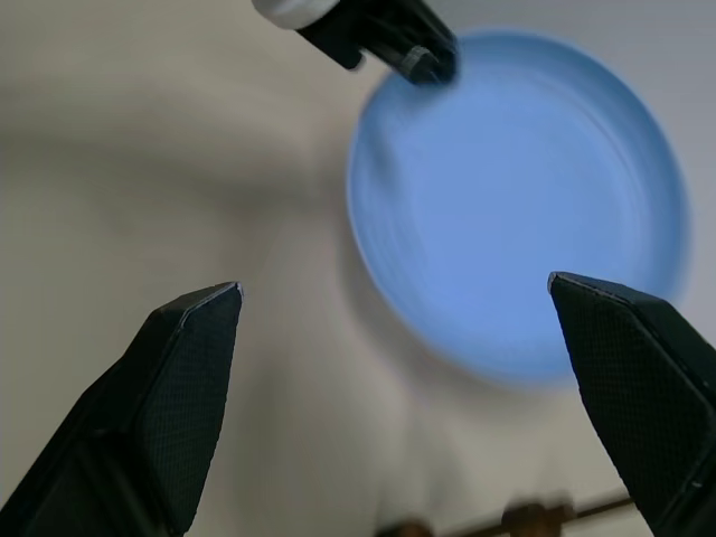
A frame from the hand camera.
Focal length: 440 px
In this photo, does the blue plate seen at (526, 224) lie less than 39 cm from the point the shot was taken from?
yes
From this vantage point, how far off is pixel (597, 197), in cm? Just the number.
23.4
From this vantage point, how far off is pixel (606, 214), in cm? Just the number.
23.3
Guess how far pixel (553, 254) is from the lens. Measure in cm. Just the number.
22.8
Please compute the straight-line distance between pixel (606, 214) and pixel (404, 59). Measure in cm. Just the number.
13.7
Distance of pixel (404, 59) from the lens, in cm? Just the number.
18.4
